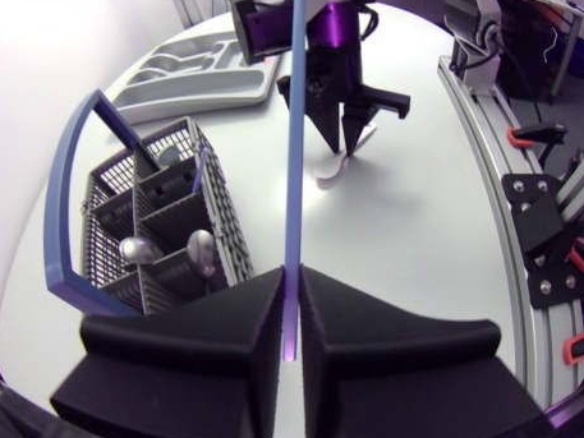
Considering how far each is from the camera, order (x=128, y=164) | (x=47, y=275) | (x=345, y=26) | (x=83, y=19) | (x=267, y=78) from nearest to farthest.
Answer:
(x=47, y=275) < (x=345, y=26) < (x=128, y=164) < (x=267, y=78) < (x=83, y=19)

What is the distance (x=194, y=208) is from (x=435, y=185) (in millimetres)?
279

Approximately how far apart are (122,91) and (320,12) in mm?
503

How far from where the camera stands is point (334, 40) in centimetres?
23.9

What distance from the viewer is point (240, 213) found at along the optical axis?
1.187 feet

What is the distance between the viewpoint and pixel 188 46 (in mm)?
608

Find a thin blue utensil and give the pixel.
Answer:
[294, 146]

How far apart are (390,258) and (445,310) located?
0.274ft

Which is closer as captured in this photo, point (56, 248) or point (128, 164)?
point (56, 248)

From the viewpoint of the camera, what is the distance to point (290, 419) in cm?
23.4

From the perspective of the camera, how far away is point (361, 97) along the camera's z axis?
28.0cm

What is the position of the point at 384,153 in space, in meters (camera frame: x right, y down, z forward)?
(0.123, -0.086, 0.366)

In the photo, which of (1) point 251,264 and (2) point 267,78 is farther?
(2) point 267,78

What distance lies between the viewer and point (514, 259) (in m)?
0.245

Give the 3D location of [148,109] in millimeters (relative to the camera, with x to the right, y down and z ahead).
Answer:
(-269, -202, 467)

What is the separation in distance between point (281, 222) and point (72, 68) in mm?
777

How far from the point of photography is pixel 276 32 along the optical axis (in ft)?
0.676

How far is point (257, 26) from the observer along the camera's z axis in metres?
0.197
